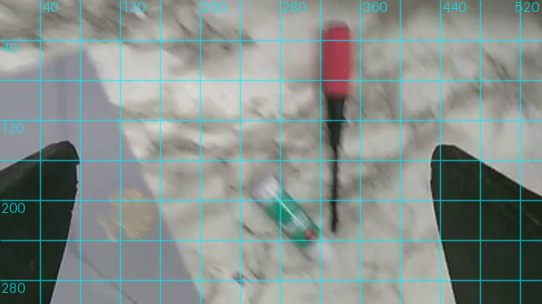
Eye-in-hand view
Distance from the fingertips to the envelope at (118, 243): 25.8 centimeters.
